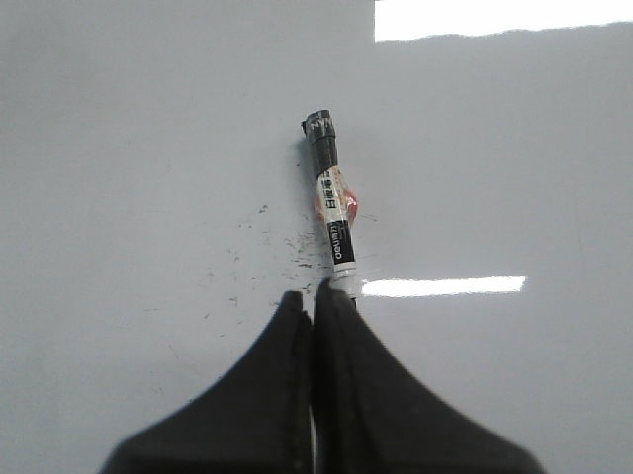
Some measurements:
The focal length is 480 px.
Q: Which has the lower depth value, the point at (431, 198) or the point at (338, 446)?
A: point at (338, 446)
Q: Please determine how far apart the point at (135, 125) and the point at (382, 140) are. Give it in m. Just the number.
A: 0.186
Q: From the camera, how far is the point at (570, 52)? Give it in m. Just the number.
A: 0.367
